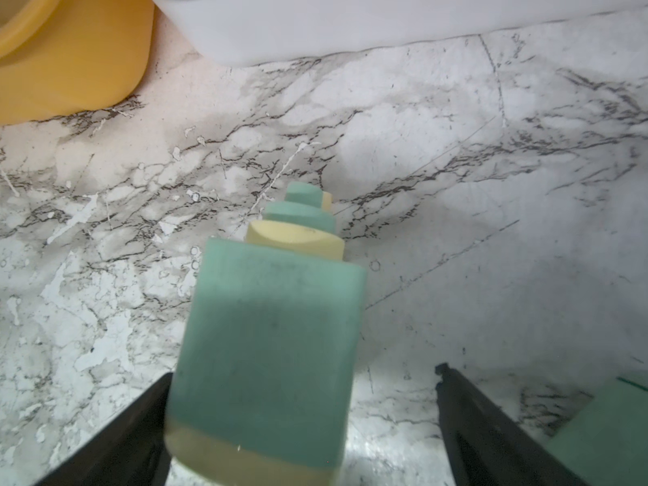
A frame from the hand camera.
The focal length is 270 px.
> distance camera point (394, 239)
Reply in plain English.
The camera is 15.3 cm from point (394, 239).
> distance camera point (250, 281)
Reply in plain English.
The camera is 7.8 cm from point (250, 281).
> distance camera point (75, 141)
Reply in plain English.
The camera is 19.1 cm from point (75, 141).
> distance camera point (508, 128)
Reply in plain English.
The camera is 15.3 cm from point (508, 128).
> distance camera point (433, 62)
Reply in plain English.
The camera is 16.2 cm from point (433, 62).
